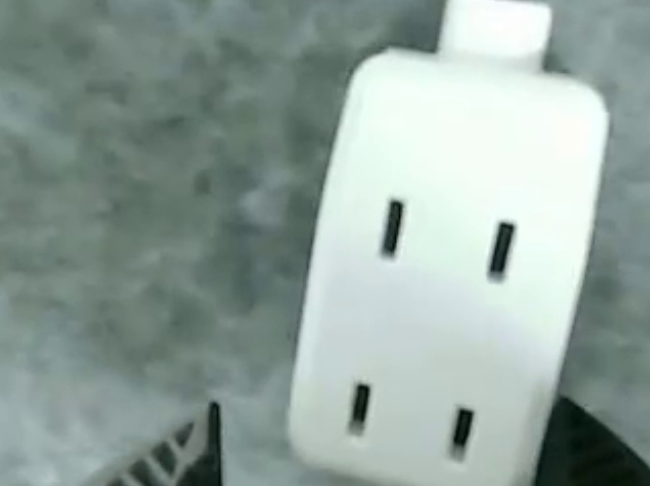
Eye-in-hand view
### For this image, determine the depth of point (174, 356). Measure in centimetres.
Its depth is about 13.3 cm.

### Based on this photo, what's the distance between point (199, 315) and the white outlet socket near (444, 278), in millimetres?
I get 43 mm.

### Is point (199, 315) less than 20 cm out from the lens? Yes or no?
yes

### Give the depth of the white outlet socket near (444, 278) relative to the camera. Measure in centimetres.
10.3 cm or so.

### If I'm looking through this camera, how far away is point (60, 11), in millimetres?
I'd say 123 mm.

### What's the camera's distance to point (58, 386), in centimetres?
It's about 13.7 cm away.

